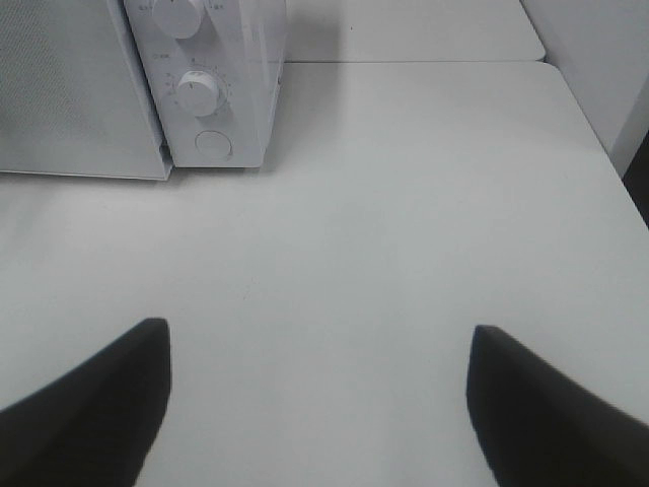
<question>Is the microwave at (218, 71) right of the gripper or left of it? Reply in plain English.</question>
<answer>From the hand's current position, the microwave at (218, 71) is to the left.</answer>
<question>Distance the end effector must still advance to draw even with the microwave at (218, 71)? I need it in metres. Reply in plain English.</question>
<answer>The fingertips would draw even with the microwave at (218, 71) after a forward move of 0.368 metres.</answer>
